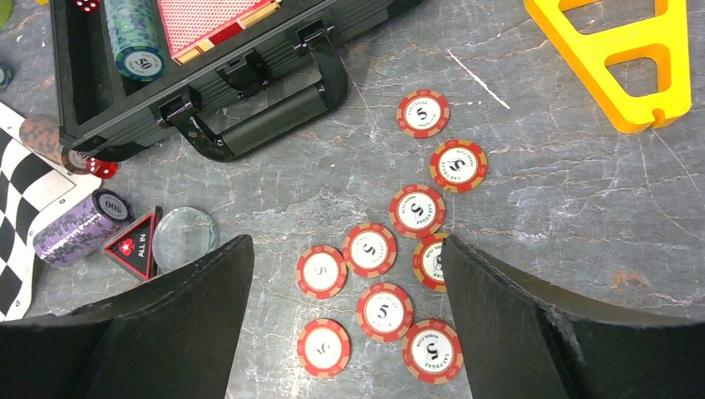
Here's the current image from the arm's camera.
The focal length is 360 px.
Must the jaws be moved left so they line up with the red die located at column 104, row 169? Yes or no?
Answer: Yes
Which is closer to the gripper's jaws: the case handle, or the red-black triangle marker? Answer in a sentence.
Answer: The case handle is closer.
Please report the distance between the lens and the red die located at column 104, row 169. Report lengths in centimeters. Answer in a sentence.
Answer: The red die located at column 104, row 169 sits about 33.9 cm away.
